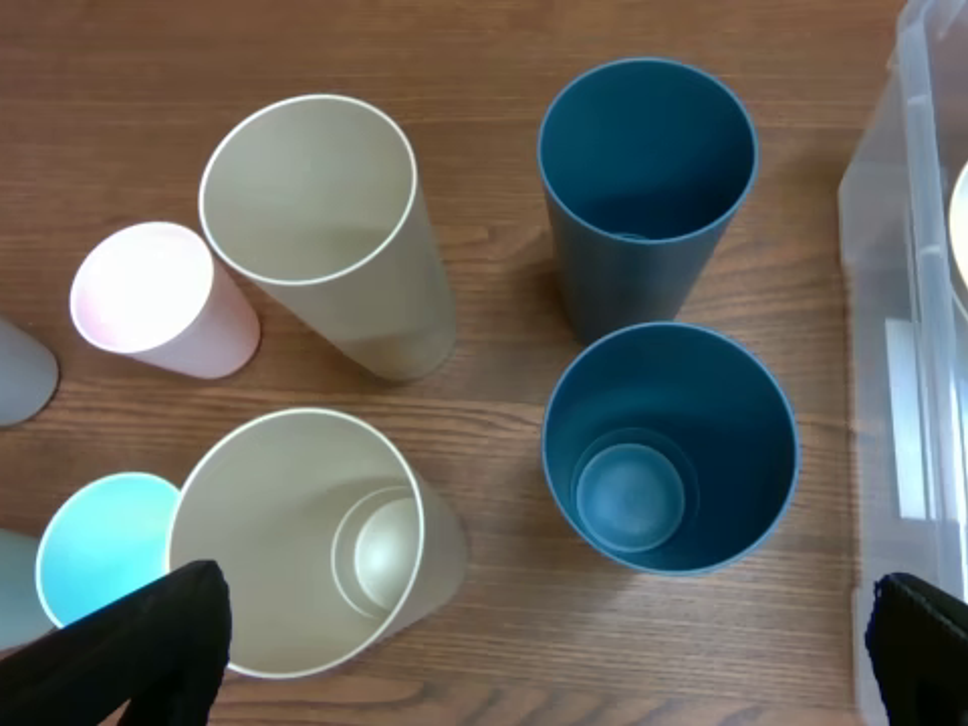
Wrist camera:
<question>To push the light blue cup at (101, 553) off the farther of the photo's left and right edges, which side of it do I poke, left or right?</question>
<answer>Left.</answer>
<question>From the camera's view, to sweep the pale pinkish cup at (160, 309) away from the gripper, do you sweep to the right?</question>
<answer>No.</answer>
